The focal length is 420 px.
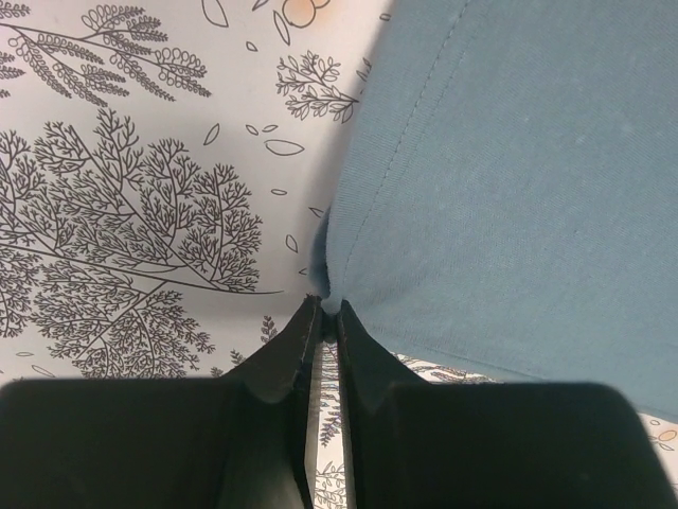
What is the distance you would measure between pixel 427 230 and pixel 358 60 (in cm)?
5.7

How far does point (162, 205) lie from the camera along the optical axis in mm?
129

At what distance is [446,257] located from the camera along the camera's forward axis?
0.14m

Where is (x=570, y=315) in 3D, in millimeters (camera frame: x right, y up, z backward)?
(92, -22, -157)

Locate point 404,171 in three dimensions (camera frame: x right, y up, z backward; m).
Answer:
(0.023, 0.027, -0.129)

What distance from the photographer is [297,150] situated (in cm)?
12.3

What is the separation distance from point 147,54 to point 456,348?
143 mm

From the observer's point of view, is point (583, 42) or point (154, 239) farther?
point (154, 239)

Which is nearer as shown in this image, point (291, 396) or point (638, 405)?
point (291, 396)

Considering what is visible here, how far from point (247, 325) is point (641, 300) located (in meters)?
0.15

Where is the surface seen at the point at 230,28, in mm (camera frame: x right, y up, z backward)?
(-26, 60, -107)

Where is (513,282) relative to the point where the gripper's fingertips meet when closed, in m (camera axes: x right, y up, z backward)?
(0.067, 0.009, 0.000)

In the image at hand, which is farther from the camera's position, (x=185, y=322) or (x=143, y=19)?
(x=185, y=322)

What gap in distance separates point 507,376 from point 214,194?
13.7 centimetres

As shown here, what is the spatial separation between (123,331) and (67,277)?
27 millimetres

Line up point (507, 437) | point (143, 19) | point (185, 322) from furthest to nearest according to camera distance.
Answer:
point (185, 322) → point (143, 19) → point (507, 437)

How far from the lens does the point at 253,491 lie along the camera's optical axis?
5.6 centimetres

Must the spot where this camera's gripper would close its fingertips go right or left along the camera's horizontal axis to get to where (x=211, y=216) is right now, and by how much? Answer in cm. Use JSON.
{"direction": "left", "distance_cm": 3.7}

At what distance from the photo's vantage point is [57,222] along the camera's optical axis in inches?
5.11

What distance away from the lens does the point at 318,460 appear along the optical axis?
7.66 inches

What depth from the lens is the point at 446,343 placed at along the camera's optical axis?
16.1 centimetres

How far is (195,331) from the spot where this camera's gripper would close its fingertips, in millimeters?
50

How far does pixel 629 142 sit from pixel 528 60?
4.4 centimetres

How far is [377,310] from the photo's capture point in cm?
15.2

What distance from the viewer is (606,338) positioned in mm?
163

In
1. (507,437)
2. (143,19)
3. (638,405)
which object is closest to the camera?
(507,437)

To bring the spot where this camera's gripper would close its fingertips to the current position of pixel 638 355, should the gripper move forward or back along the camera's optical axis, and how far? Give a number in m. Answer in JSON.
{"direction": "forward", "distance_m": 0.019}
